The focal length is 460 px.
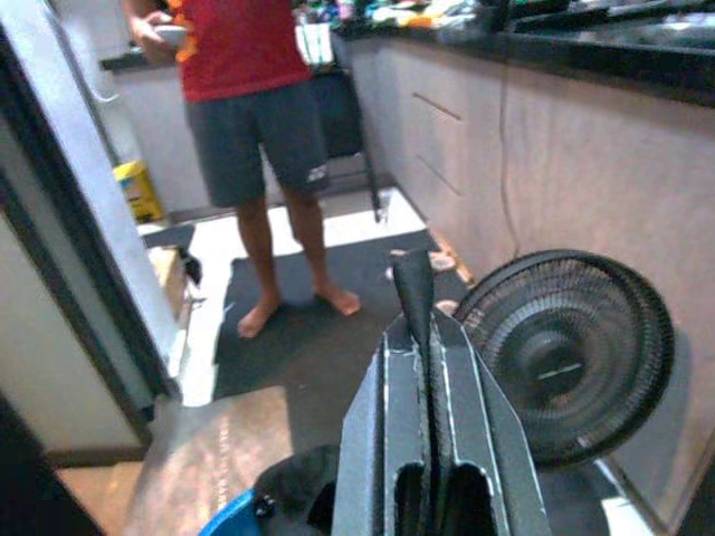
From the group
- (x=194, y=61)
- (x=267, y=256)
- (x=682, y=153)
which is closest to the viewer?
(x=682, y=153)

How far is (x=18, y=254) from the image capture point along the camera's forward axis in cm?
80.0

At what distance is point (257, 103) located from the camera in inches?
45.06

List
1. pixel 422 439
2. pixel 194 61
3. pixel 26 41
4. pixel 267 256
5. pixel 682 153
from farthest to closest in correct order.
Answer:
pixel 267 256 > pixel 194 61 > pixel 26 41 > pixel 682 153 > pixel 422 439

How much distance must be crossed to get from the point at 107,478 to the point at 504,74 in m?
1.298

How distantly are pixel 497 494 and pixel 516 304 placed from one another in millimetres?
577

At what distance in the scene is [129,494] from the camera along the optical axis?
993 millimetres

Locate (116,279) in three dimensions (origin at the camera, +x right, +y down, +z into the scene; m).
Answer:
(-0.540, 0.023, 1.007)

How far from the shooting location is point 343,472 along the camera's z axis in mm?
75

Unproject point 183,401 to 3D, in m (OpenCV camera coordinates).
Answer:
(-0.468, 0.352, 1.209)

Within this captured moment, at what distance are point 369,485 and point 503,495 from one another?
20 mm

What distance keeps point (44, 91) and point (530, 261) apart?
3.091 feet

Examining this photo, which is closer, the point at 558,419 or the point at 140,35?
the point at 558,419

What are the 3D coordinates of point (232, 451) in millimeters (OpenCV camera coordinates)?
(-298, 430, 1068)

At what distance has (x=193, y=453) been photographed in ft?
3.500

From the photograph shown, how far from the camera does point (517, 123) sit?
1.026 m

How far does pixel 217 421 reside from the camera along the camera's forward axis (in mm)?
1146

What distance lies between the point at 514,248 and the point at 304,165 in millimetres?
600

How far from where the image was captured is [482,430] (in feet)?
0.235

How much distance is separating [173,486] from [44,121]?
79.5cm

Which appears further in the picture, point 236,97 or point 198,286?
point 198,286

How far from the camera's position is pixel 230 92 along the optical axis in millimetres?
1115

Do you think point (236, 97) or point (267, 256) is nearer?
point (236, 97)
